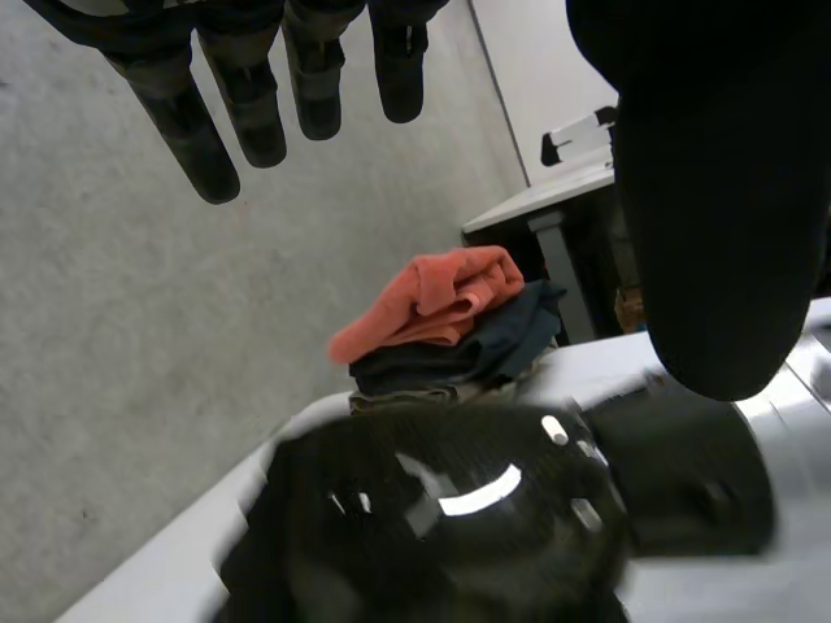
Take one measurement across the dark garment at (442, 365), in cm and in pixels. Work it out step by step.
Actual span ≈ 24.8 cm
Endpoints: (379, 394), (557, 315)
Span in pixels = sqrt((557 - 379)^2 + (394 - 315)^2) = 195 px
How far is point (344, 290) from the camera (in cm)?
114.4
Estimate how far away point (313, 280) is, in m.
1.057
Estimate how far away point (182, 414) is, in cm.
73.9
